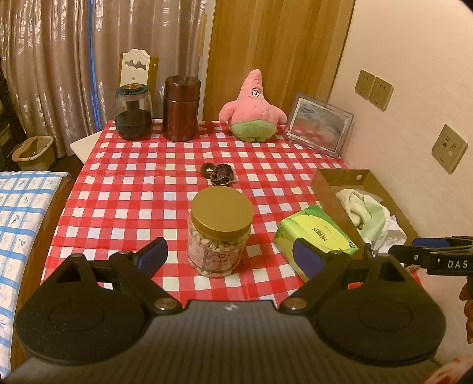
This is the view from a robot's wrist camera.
[request] Suppose a caption reads 'the green tissue pack appears on the right side of the nut jar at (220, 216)'. Is the caption in error?
[reply] No
[request] If you traced a finger across the picture starting from its right side, would it hit the nut jar after the green tissue pack?
[reply] Yes
[request] Seen through the front of a slide of this image, which side holds the cardboard box at (340, 177), left or right?
[reply] Right
